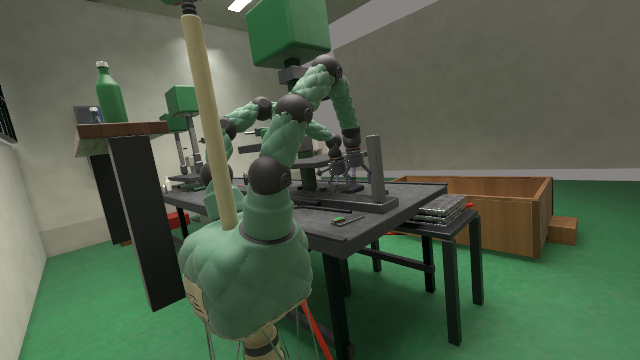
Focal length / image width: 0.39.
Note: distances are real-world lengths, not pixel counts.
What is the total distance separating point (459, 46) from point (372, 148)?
6765 mm

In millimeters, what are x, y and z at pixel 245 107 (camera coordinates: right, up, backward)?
(-299, 291, -1054)

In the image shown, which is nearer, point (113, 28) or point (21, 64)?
point (21, 64)

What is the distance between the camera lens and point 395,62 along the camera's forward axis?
775.9 centimetres

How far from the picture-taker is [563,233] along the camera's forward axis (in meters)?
2.52

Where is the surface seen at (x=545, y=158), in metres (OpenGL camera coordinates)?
(4.959, 0.473, -5.768)

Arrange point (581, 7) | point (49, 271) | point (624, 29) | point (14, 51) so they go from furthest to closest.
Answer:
point (581, 7) → point (624, 29) → point (14, 51) → point (49, 271)

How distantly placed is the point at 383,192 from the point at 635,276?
7.055 ft

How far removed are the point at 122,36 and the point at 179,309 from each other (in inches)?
208.55

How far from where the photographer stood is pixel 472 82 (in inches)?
254.46

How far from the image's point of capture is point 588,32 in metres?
4.96

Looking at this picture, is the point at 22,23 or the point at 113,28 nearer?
the point at 22,23

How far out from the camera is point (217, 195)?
800 millimetres

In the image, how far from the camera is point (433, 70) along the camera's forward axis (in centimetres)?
705.1

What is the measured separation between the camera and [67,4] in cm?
444.3

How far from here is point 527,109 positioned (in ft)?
19.09

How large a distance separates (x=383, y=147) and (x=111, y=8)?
7351 mm

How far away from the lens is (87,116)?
449.4 cm

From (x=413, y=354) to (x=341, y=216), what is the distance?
3.022 feet

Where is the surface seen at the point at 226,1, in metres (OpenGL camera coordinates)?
(-1.861, 3.553, -5.220)

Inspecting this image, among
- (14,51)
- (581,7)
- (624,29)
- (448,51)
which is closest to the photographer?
(14,51)

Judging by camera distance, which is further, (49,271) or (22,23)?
(22,23)

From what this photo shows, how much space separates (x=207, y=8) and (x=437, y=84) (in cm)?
579.3
